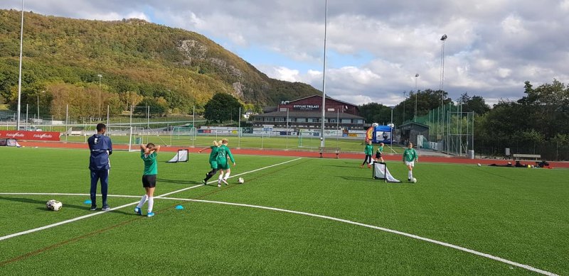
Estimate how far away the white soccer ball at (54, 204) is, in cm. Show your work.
Edges: (45, 205), (62, 205)
Physical size ≈ 36.4 cm
Size in pixels = 62 - 45 = 17 px
Focal length ≈ 390 px
Distance from the camera = focal length × physical size / size in pixels = 390 × 36.4 / 17 = 835.1 cm
